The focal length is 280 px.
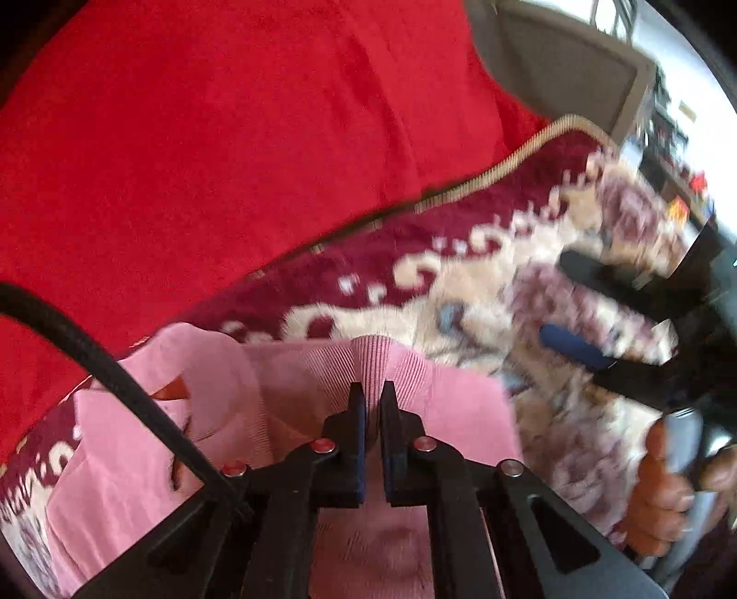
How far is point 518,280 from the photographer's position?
0.241 meters

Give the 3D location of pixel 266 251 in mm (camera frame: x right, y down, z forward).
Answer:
(-93, -60, 243)

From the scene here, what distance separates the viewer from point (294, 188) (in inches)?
9.21

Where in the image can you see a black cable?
[92, 360]

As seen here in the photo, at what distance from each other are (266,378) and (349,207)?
18.8 cm

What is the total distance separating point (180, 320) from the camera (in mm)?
221

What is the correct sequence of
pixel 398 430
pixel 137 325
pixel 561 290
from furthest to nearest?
pixel 561 290
pixel 137 325
pixel 398 430

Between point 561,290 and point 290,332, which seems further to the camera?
point 561,290

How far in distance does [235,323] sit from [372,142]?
0.216m

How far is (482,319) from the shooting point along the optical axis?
0.704 feet

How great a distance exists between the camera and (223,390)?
0.450 ft

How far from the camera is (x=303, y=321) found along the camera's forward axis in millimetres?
214

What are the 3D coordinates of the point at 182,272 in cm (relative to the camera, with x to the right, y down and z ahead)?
(-16.6, -4.0, 21.2)

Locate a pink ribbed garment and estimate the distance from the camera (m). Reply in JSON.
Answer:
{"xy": [286, 392], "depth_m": 0.139}

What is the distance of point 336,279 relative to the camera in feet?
0.780

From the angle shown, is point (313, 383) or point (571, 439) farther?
point (571, 439)

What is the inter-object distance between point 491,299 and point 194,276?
263mm

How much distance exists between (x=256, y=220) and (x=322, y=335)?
0.400 feet

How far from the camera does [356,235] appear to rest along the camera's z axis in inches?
10.76
